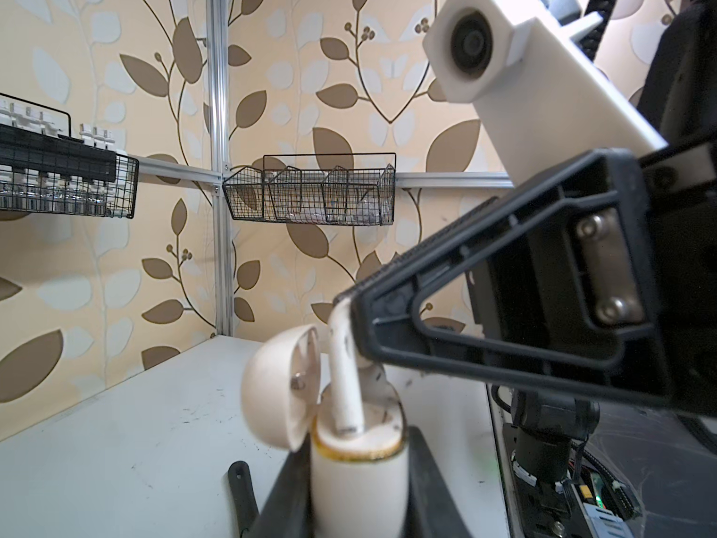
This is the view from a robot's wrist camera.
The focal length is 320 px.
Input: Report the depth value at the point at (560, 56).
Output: about 103 mm
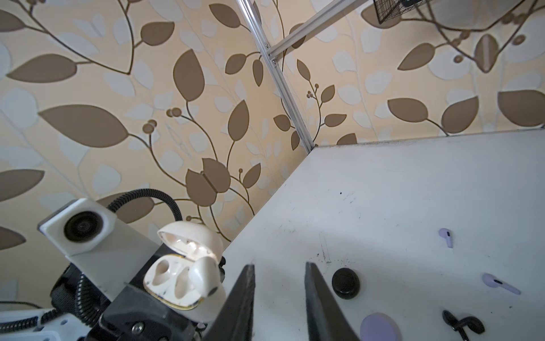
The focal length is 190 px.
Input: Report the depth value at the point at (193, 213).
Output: about 625 mm
